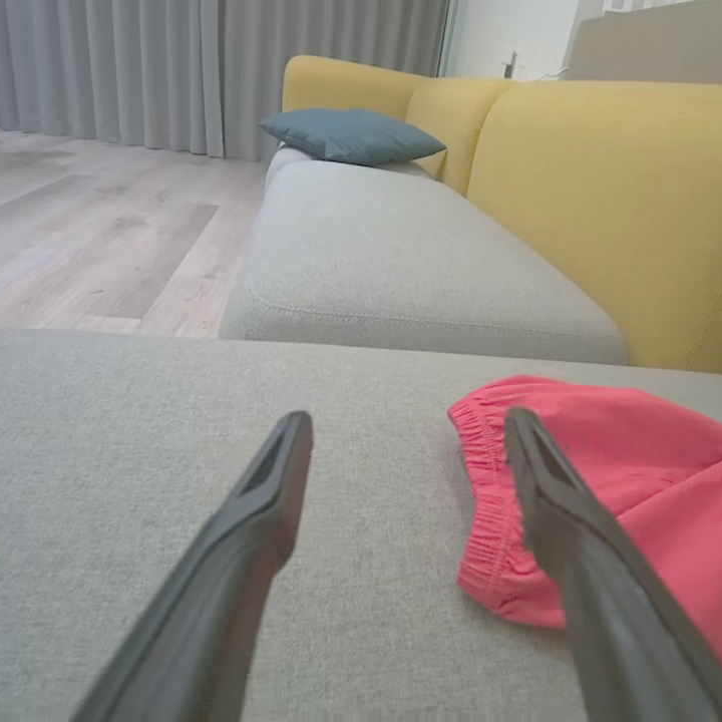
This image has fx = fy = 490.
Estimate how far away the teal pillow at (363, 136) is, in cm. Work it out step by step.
True span ~ 57.2 cm
Opposite edges: (270, 134), (435, 139)
Span in the image = sqrt((435 - 270)**2 + (139 - 134)**2) = 165 px
Distance from the camera = focal length * true span / span in the image = 490 * 57.2 / 165 = 169.9 cm
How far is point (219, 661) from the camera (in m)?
0.060
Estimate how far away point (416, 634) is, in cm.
20.6
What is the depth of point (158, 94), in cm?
312.9
